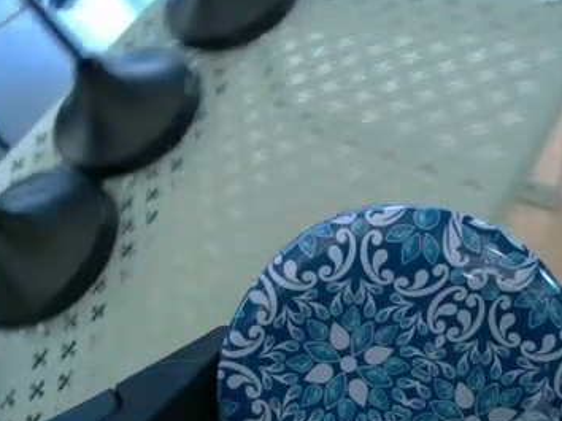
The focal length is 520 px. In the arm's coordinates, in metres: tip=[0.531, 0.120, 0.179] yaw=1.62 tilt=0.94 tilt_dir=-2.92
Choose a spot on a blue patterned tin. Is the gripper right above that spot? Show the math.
Blue patterned tin: at (404, 369)
Where the gripper would land: (388, 350)
Gap right in the image ≈ 0.006 m
Gap up in the image ≈ -0.013 m
Image right, in the arm's axes = (cos(yaw), sin(yaw)) = (cos(1.62), sin(1.62)) = (-0.049, 0.999)
Image up, in the arm's axes = (-sin(yaw), cos(yaw)) = (-0.999, -0.049)
Move = gap right × image right + gap up × image up = 0.006 × (-0.049, 0.999) + (-0.013) × (-0.999, -0.049) = (0.013, 0.007) m
Goal = tip + move = (0.531, 0.120) + (0.013, 0.007) = (0.544, 0.127) m
Length of the move = √(0.013² + 0.007²) = 0.015 m
Lined up (within 0.02 m)? 0.015 < 0.02, so yes
